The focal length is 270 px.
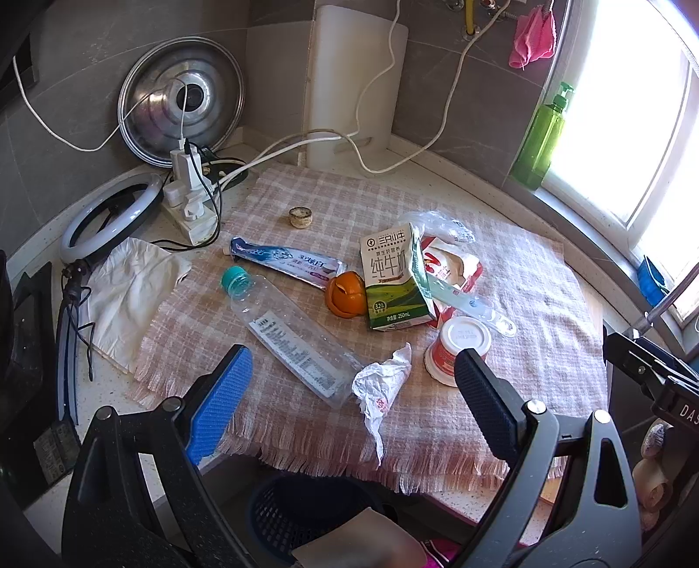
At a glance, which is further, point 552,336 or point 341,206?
point 341,206

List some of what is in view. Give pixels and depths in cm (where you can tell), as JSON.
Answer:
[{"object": "blue-and-white tube", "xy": [284, 260], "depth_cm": 32.2}, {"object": "crumpled white wrapper", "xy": [380, 385], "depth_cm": 21.6}, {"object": "small round cap", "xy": [300, 217], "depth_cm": 38.1}, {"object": "green-and-white carton", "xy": [393, 280], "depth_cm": 27.7}, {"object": "dark basket", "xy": [306, 511]}, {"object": "pink plaid cloth", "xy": [524, 280], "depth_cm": 38.4}]

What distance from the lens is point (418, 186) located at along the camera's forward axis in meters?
0.554

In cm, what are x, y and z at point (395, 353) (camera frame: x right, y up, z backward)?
(4.0, -6.9, -23.4)

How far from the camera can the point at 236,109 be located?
0.496m

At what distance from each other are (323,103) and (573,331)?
59.2cm

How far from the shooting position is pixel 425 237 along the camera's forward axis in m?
0.386

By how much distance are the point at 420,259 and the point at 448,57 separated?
1.680 feet

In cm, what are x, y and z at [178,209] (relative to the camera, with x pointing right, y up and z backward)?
(-27.2, 10.6, -35.4)

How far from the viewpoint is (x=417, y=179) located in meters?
0.577

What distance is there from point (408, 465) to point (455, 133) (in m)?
0.641

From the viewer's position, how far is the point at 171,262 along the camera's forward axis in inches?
12.42

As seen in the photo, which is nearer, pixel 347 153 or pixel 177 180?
pixel 177 180

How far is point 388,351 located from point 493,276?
0.727 feet

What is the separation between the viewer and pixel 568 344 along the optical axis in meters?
0.300

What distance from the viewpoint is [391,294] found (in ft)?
0.897

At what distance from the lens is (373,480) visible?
216 millimetres
